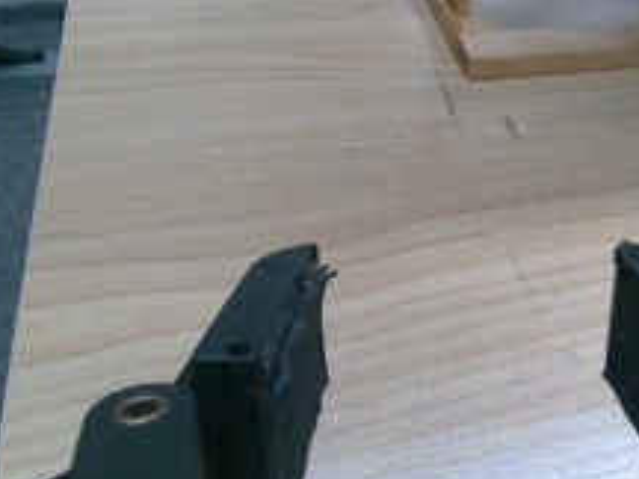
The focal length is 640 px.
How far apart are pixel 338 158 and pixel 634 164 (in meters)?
0.108

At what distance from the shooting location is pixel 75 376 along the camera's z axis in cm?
17.4

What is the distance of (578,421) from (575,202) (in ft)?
0.269

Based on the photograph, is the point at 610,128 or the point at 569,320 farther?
the point at 610,128

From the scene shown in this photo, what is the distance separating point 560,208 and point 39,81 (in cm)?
122.0

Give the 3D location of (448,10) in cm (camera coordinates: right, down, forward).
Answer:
(5.7, -10.0, 27.6)

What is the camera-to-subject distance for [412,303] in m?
0.187

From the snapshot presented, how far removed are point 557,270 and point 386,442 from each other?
0.078 m

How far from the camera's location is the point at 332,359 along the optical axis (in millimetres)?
175

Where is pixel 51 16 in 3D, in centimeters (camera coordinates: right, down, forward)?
(-51.4, -43.5, 132.5)

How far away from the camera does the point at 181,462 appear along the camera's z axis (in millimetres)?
62

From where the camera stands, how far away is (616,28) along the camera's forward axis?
0.882 ft

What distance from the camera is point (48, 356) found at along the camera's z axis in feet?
0.586

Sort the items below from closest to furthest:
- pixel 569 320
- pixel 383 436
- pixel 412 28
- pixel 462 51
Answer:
1. pixel 383 436
2. pixel 569 320
3. pixel 462 51
4. pixel 412 28

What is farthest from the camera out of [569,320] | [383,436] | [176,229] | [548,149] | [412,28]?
[412,28]

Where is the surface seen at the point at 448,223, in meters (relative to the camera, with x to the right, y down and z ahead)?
(0.043, -0.005, 0.207)

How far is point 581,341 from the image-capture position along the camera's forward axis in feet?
0.578

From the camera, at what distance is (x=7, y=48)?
1.255m

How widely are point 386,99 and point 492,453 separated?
0.145 meters

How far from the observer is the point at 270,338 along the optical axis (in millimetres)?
79

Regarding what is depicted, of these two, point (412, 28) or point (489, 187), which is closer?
point (489, 187)

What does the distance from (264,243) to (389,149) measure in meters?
0.061

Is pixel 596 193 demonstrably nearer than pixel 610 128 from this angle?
Yes
